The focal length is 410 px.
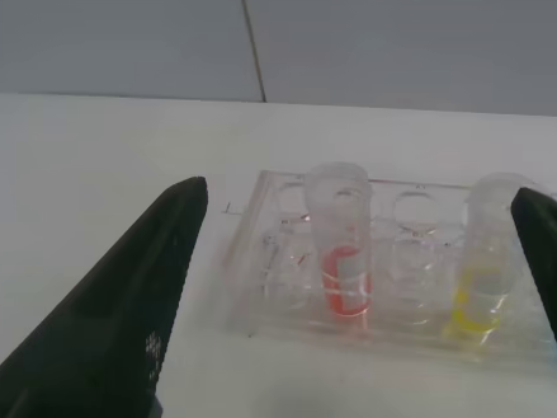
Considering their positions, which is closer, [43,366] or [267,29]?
[43,366]

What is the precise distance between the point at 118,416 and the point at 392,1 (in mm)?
360

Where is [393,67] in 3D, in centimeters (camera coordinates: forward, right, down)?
(38.0, 10.9, -13.3)

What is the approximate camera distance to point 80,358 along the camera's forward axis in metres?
0.071

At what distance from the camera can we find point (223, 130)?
1.417ft

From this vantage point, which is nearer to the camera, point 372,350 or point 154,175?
point 372,350

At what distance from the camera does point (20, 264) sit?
350 millimetres

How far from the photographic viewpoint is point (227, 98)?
46.0cm

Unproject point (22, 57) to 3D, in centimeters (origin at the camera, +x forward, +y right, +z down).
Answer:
(49.6, -28.6, -17.0)

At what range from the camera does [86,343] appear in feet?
0.240

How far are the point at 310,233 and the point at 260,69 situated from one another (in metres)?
0.193

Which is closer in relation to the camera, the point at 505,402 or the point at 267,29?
the point at 505,402

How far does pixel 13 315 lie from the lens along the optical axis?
31.7cm

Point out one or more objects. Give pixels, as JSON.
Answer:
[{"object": "red-pigment tube", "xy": [347, 256]}, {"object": "clear rack", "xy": [410, 324]}, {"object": "yellow-pigment tube", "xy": [487, 267]}]

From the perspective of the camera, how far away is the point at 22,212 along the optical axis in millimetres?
392

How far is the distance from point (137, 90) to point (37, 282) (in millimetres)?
245

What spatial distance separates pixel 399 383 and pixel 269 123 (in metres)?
0.281

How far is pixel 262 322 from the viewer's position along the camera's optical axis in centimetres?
28.0
